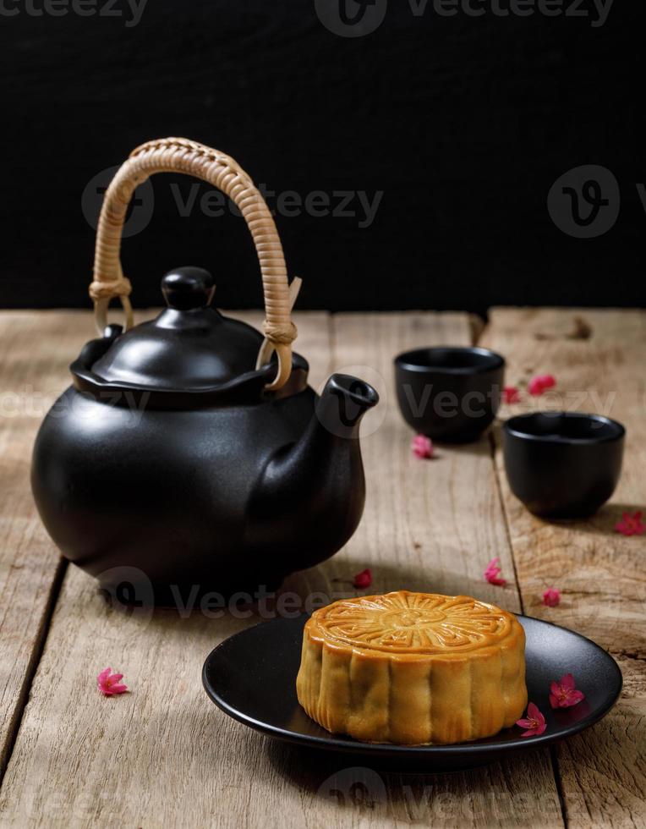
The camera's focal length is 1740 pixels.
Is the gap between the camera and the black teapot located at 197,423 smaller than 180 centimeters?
Yes
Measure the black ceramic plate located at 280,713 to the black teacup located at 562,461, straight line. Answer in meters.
About 0.257 meters.
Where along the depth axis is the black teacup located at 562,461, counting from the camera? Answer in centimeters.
84.1 centimeters or so.
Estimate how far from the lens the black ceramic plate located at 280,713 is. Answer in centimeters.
It's roughly 63.9 centimeters from the lens.
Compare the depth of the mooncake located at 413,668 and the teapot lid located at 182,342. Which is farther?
That's the teapot lid.
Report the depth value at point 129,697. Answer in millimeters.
It's about 675 millimeters away.
